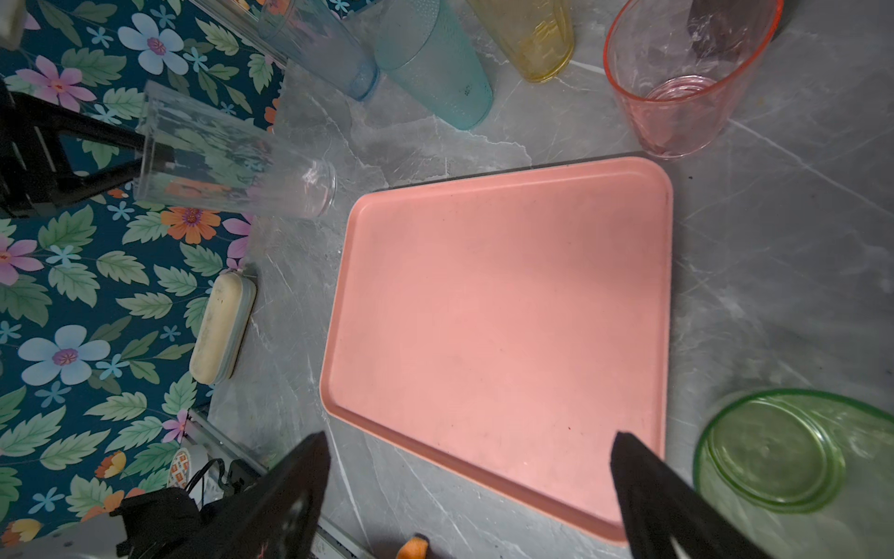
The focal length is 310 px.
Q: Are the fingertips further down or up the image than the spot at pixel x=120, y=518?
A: up
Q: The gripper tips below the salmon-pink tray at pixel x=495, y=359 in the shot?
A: yes
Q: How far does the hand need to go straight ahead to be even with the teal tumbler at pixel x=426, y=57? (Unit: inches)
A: about 9.9 inches
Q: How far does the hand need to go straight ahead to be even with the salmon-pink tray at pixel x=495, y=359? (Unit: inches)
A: about 6.7 inches
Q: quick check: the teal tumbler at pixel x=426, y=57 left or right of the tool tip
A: left
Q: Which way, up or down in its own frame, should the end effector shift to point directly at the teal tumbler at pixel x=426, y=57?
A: up
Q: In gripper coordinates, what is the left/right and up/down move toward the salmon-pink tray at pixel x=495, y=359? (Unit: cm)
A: 3.1 centimeters to the right and 11.4 centimeters down
